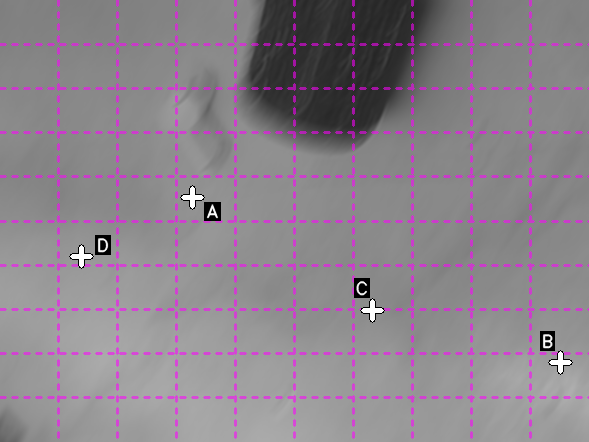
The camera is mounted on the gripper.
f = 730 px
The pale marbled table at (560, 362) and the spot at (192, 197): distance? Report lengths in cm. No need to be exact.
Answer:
17 cm
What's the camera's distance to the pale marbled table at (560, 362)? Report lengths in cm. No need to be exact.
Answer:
18 cm
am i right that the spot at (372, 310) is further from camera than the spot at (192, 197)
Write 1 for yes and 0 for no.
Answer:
0
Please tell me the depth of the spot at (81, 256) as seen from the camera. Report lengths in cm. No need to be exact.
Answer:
39 cm
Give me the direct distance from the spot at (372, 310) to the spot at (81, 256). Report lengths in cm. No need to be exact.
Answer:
21 cm
